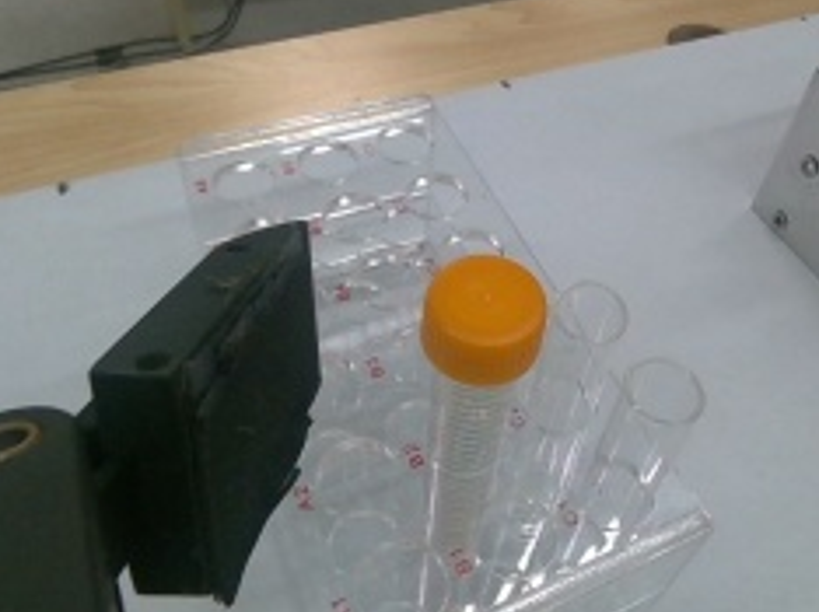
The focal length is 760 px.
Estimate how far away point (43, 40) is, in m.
1.517
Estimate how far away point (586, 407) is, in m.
0.170
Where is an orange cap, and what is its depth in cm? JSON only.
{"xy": [484, 295], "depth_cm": 12.6}
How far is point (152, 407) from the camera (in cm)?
6.4
